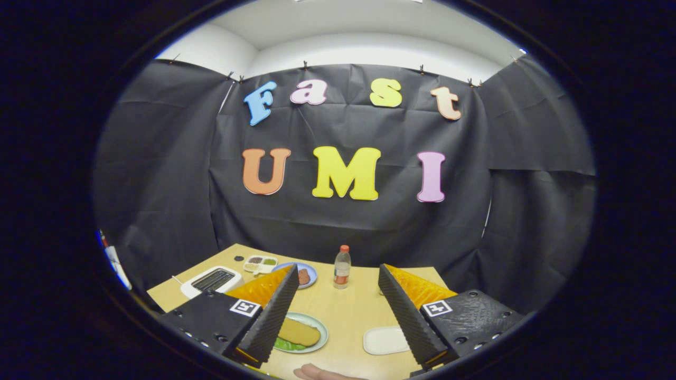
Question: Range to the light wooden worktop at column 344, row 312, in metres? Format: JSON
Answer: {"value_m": 0.444}

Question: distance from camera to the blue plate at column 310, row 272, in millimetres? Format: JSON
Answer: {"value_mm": 683}

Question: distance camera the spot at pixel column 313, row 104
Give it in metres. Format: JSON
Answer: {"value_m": 0.885}

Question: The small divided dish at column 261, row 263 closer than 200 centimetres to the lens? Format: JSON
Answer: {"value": true}

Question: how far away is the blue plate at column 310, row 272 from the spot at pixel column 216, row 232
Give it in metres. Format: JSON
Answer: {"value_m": 0.786}

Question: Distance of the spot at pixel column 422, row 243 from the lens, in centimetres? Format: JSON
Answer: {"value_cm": 88.7}

